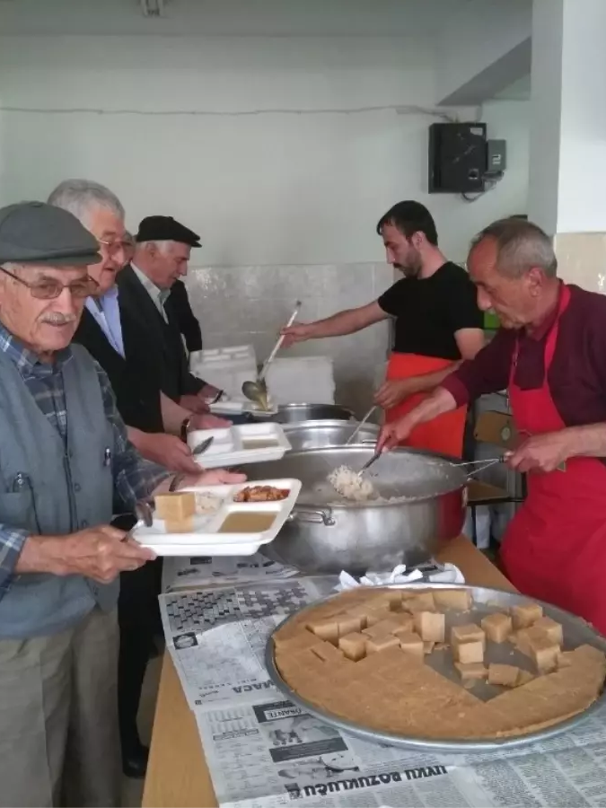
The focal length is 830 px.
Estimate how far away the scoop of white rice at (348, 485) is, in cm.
185.2
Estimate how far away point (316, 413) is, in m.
3.527
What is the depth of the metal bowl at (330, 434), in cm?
252.5
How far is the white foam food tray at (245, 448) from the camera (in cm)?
213.9
